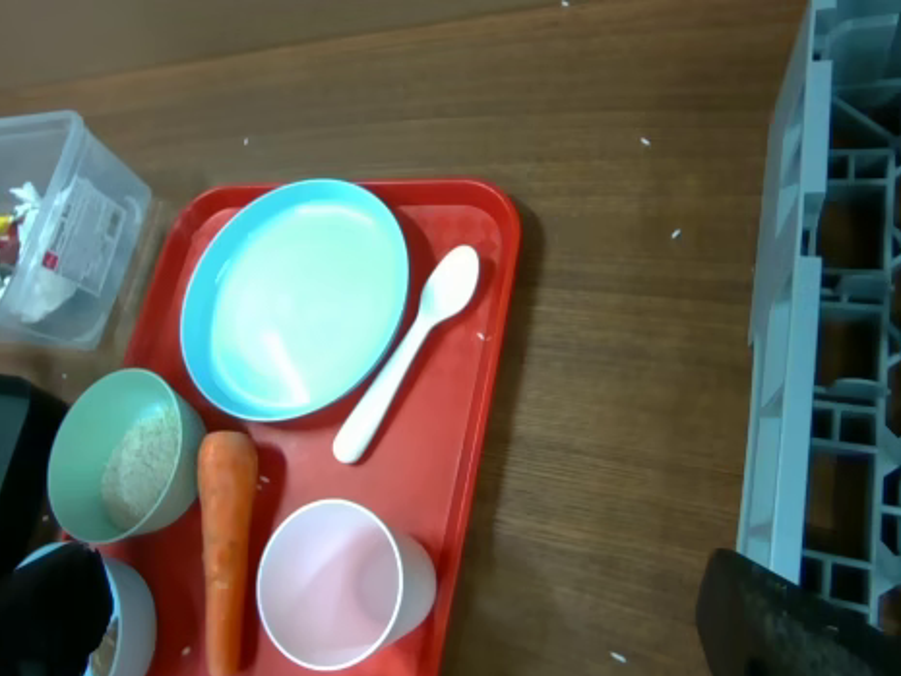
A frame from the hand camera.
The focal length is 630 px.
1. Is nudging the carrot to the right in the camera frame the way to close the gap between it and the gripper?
yes
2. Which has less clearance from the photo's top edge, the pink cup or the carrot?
the carrot
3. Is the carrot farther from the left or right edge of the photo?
right
